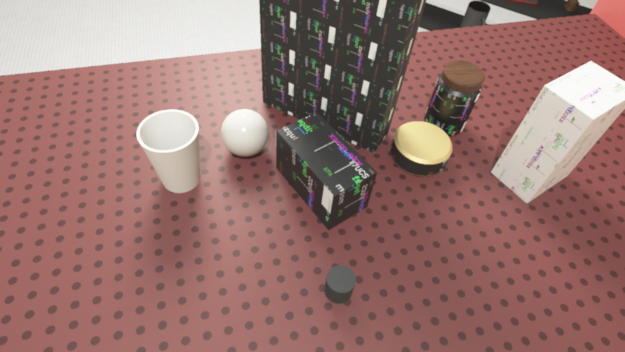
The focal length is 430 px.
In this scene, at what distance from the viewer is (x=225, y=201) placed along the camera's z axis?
0.572m

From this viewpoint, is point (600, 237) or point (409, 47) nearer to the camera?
point (409, 47)

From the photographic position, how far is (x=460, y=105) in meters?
0.621

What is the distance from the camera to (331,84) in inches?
23.35

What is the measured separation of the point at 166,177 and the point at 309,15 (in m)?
0.272

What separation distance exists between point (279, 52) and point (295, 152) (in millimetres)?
164

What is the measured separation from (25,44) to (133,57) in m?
0.545

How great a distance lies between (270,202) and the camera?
57.6cm

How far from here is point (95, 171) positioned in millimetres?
590

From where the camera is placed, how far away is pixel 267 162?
62.0 cm

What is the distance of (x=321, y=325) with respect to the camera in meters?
0.477

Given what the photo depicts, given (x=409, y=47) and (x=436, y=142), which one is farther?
(x=436, y=142)

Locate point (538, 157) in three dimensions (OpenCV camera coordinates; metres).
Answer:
(0.294, -0.024, 0.554)

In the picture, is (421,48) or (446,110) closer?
(446,110)

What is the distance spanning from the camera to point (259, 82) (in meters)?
0.729

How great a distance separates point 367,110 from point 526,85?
1.203 feet

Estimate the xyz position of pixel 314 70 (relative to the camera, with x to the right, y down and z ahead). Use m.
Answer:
(0.003, -0.146, 0.593)
